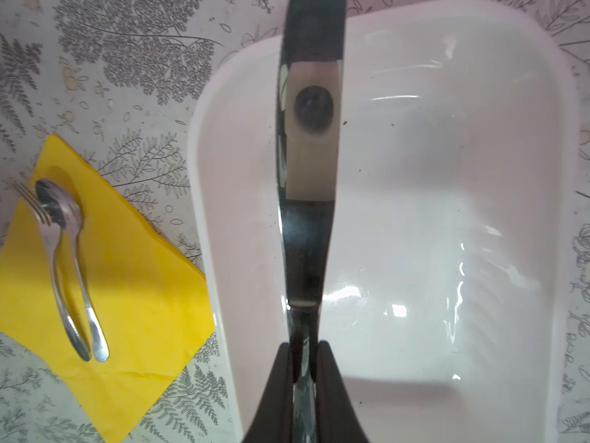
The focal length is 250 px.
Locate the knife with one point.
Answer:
(308, 153)

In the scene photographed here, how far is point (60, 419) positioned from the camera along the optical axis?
285 mm

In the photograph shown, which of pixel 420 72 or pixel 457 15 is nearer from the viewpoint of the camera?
pixel 457 15

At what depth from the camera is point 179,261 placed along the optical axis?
210 mm

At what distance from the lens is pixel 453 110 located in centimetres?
14.9

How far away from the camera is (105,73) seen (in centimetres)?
19.4

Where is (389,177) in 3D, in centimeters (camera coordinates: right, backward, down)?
(6.3, -16.3, -2.8)

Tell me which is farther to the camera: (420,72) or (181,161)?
(181,161)

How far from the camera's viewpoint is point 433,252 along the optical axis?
166 mm

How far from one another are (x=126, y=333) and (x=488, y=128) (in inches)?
12.79

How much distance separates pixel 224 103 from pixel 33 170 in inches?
8.70

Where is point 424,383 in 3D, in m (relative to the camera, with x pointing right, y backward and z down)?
(0.099, -0.187, 0.115)

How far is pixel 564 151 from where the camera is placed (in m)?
0.092

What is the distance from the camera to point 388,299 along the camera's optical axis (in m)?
0.180

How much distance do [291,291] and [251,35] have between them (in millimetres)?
166

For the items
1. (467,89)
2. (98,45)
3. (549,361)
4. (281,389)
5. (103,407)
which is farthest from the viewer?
(103,407)

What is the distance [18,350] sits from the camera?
27.6 centimetres

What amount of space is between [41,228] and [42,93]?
10.9cm
